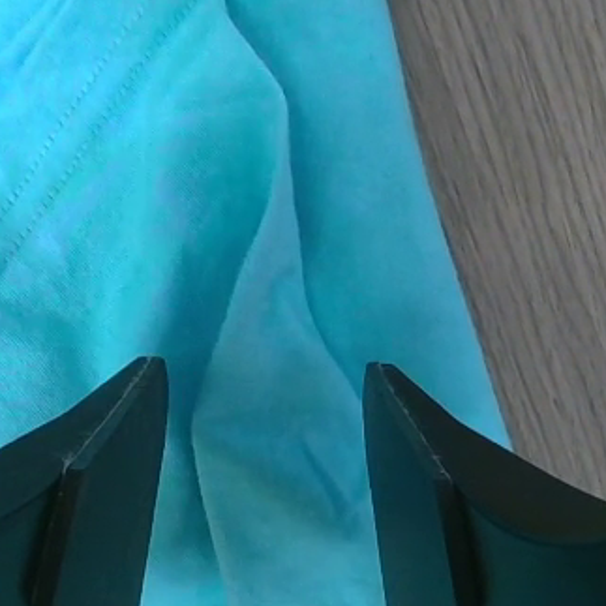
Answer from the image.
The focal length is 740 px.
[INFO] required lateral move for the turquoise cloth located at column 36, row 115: left
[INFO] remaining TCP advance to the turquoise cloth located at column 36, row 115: 3.9 cm
